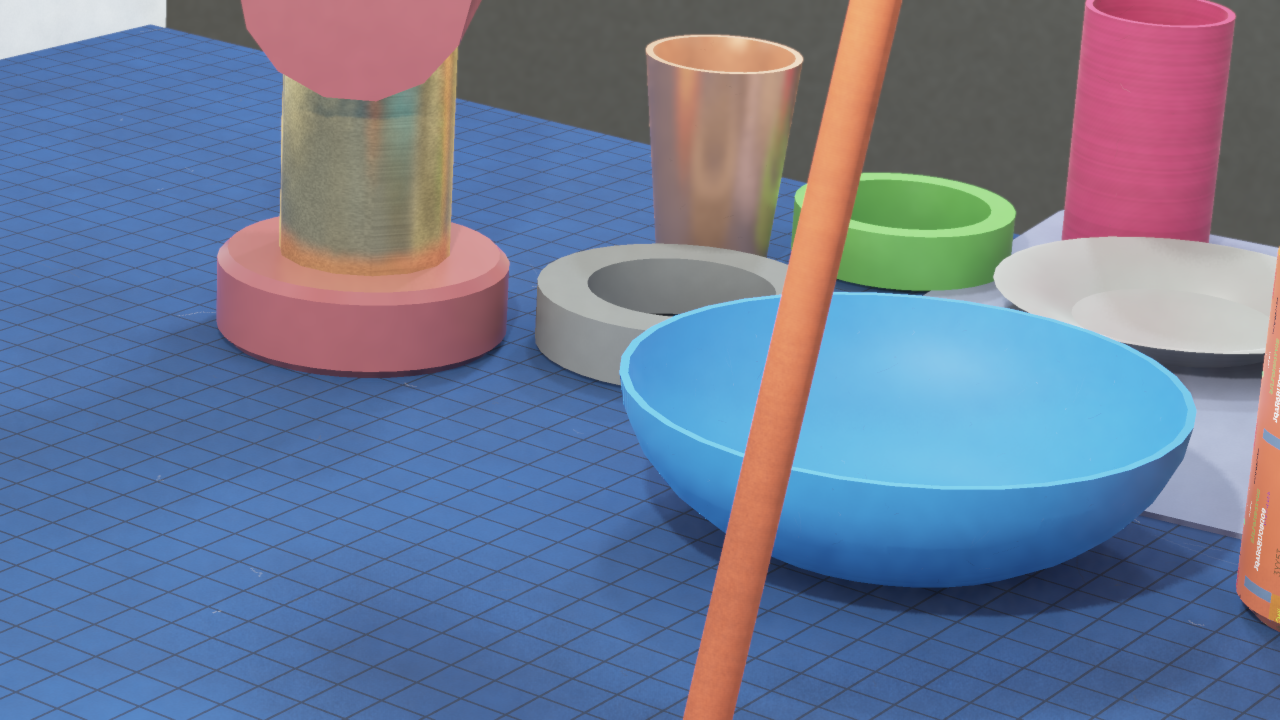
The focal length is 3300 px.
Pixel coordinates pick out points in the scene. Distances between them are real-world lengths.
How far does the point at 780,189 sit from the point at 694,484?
48.9 centimetres

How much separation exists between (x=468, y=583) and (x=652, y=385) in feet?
0.377

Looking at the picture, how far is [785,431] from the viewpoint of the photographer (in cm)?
79.1

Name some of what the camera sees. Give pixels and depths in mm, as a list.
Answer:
- mug [1148, 119]: 1442 mm

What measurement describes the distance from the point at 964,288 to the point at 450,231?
0.242 m

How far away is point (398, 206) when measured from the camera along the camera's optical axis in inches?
50.44

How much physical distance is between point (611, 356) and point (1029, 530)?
265mm

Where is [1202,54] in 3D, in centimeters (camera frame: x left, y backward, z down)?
(-24.5, -143.6, -13.3)

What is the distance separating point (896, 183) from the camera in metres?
1.489

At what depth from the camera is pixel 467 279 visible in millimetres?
1290

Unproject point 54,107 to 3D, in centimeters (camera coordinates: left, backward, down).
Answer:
(28.8, -162.2, -12.4)

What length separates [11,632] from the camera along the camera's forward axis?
3.410 feet

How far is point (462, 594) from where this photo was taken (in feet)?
3.567

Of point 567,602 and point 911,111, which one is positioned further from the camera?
point 911,111

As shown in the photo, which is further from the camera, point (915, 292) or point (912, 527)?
point (915, 292)

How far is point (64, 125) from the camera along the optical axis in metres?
1.593

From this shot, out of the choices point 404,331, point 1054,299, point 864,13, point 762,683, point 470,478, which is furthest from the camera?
point 1054,299

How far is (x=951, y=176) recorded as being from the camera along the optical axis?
401.1 cm
